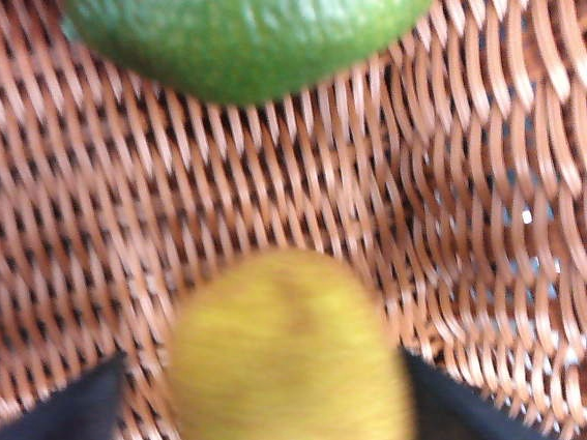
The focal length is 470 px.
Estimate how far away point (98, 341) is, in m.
0.140
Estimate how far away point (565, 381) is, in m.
0.115
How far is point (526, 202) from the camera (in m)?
0.109
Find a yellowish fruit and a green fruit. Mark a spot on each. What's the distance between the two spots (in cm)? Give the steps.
Yellowish fruit: at (287, 378), depth ≈ 9.6 cm
Green fruit: at (246, 42), depth ≈ 9.1 cm
Offset in the image plane ≈ 6.7 cm
Depth offset = 9.6 - 9.1 = 0.5 cm
Straight-line distance = √(offset in the image plane² + depth offset²) = √(6.7² + 0.5²) = 6.7 cm
